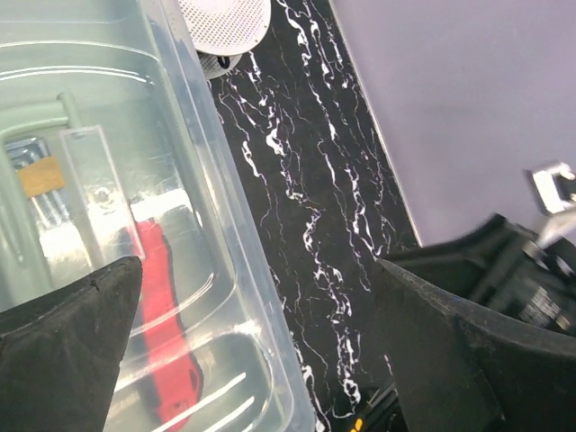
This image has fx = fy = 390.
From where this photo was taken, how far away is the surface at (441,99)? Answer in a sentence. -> The surface at (441,99) sits 686 mm from the camera.
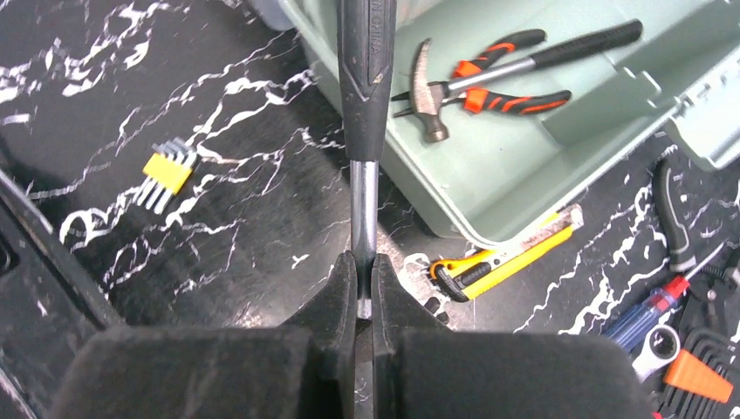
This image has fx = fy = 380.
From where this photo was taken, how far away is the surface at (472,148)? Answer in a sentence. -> The surface at (472,148) sits 335 mm from the camera.
